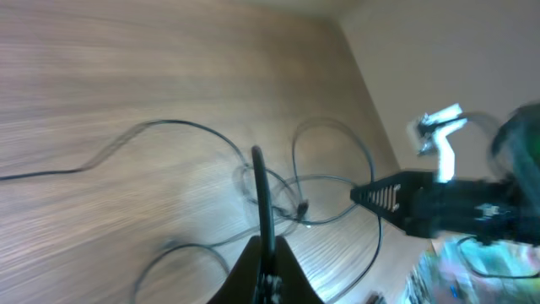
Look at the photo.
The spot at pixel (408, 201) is 25.1 cm above the tabletop.
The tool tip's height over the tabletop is 30.0 cm.
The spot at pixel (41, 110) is 0.0 cm above the tabletop.
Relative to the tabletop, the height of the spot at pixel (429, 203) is 27.4 cm.
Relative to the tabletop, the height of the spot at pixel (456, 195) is 29.5 cm.
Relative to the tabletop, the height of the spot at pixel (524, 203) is 34.0 cm.
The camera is 37.8 cm above the tabletop.
